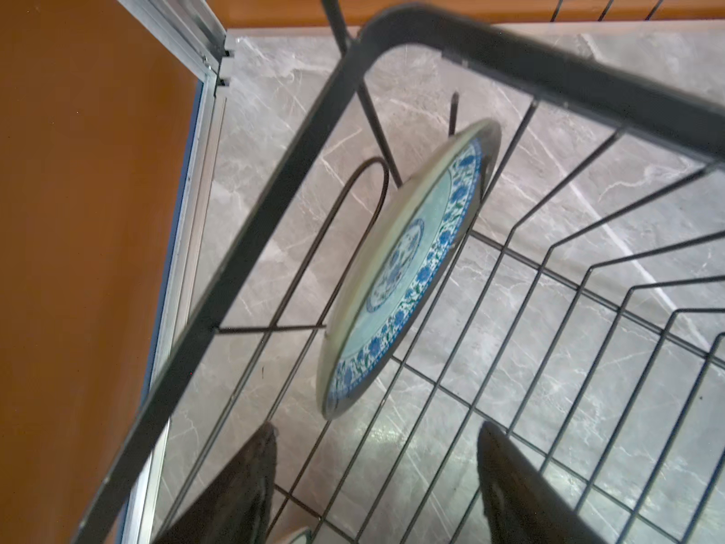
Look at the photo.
Distance the end effector must still advance to come level with the blue-patterned plate at <381, 270>? Reply in plain English.
The blue-patterned plate at <381, 270> is 2.1 centimeters ahead.
Up or down, in the image from the gripper's camera, to point the fingers at the blue-patterned plate at <381, 270>? Reply in plain English.
Nudge it up.
how far sideways is the blue-patterned plate at <381, 270> from the tool tip
Reply in plain English.
0.2 centimeters right.
